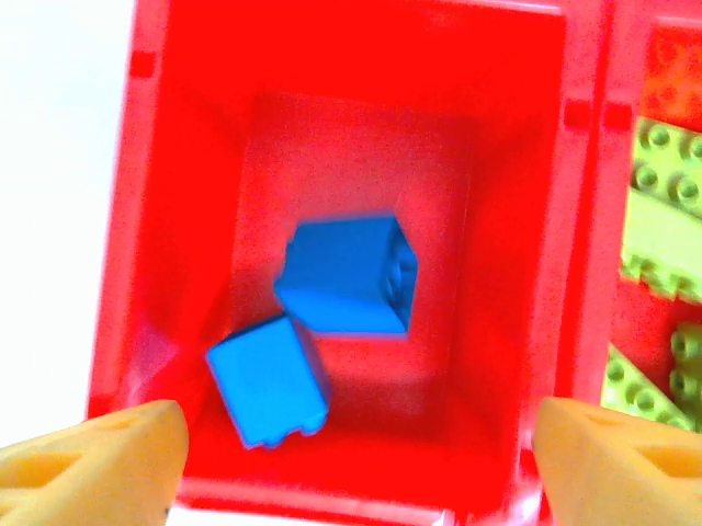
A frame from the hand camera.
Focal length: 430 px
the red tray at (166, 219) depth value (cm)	12
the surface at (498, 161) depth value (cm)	15
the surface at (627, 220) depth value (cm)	15
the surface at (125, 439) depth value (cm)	7
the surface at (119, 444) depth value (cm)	7
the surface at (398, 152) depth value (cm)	19
